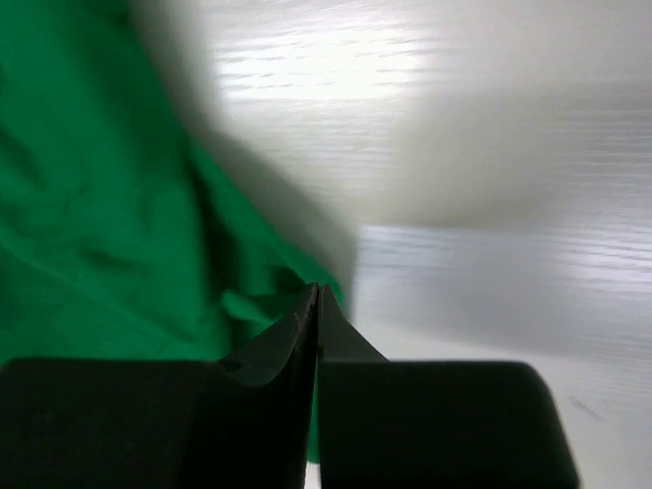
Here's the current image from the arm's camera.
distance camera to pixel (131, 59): 6.0 inches
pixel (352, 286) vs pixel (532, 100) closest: pixel (532, 100)
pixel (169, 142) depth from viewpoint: 6.4 inches
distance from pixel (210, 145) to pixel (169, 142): 0.7 inches
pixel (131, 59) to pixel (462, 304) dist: 6.6 inches
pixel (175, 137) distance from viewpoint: 6.5 inches
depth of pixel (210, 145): 6.9 inches
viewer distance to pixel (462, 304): 6.8 inches
